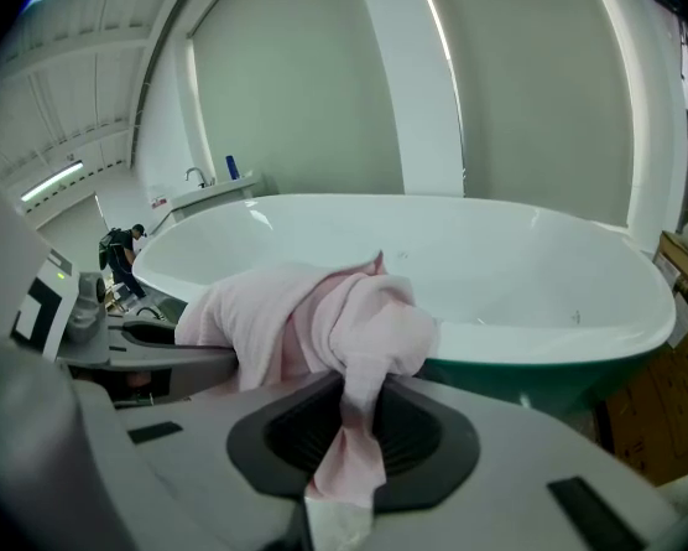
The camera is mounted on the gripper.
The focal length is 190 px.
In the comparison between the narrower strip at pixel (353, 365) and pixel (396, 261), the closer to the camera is the narrower strip at pixel (353, 365).
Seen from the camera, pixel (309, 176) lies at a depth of 95 cm.
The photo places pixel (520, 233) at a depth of 43 cm.
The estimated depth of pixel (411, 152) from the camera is 55 cm.
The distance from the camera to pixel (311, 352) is 11 cm.
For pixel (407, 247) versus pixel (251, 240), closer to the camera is pixel (407, 247).
